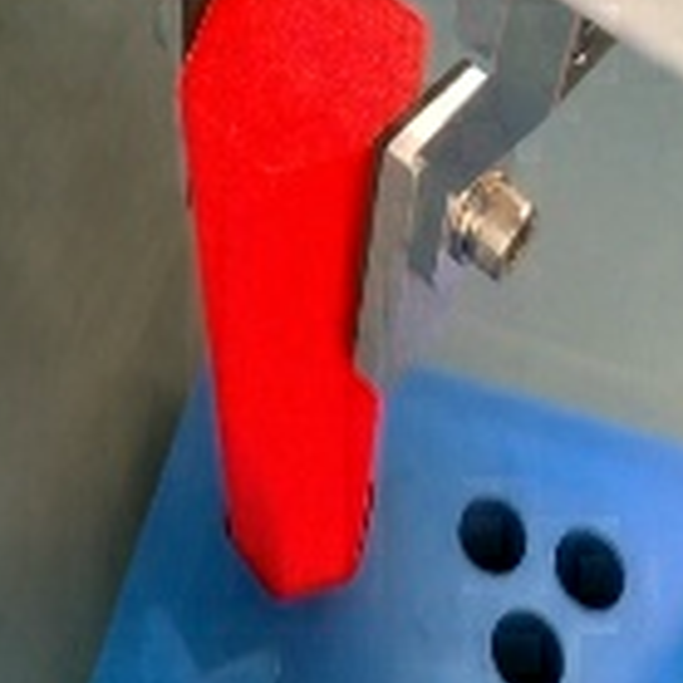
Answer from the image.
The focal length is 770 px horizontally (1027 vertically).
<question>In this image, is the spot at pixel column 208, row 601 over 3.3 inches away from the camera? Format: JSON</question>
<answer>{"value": true}</answer>
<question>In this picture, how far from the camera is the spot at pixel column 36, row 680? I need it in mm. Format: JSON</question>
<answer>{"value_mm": 216}</answer>
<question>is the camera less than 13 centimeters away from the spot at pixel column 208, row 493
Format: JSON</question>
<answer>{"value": false}</answer>
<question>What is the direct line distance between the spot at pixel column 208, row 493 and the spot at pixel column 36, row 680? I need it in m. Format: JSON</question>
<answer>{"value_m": 0.067}</answer>
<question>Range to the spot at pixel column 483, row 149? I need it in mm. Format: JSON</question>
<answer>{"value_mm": 113}</answer>
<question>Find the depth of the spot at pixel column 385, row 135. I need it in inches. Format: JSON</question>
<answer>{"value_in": 4.6}</answer>
